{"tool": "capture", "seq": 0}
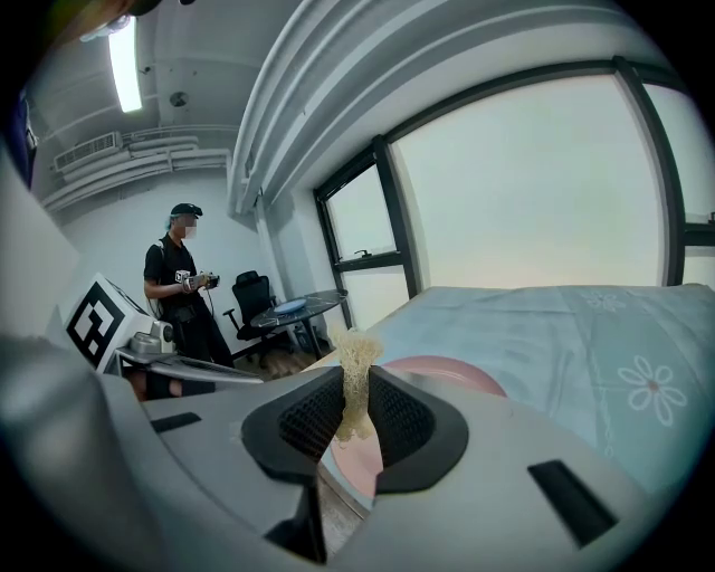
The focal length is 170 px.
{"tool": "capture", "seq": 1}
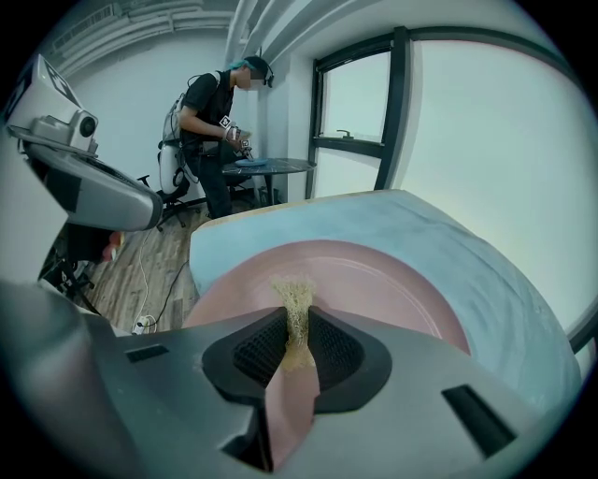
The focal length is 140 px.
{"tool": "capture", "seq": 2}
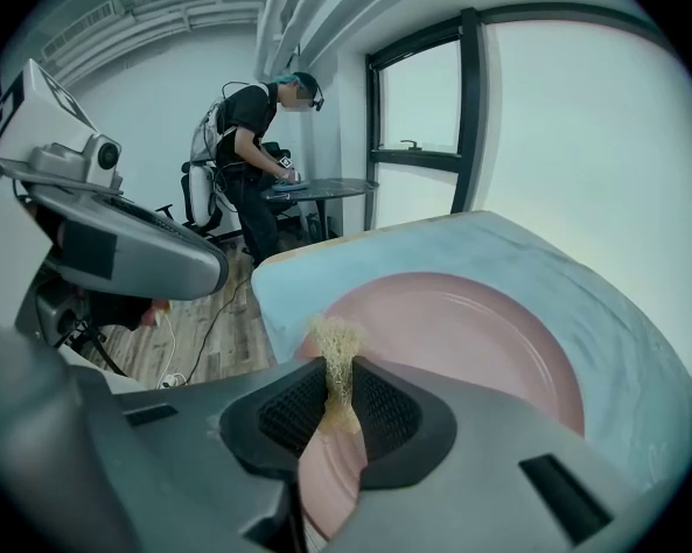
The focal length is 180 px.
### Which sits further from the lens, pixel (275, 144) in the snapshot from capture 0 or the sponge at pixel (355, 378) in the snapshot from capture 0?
pixel (275, 144) in the snapshot from capture 0

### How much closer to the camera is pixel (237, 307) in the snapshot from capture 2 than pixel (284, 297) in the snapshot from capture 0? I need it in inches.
35.2

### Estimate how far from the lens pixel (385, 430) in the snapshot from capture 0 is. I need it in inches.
3.1

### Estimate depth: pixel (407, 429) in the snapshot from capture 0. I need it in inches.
2.5

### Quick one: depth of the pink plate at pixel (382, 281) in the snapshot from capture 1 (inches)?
6.2

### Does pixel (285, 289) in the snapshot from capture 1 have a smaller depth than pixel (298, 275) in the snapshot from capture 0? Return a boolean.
true

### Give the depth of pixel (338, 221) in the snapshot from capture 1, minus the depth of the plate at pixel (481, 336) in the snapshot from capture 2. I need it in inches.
4.7

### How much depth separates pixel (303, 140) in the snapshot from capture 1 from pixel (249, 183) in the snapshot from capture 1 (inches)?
31.4

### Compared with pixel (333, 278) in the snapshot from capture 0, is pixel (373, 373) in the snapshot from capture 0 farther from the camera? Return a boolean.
false

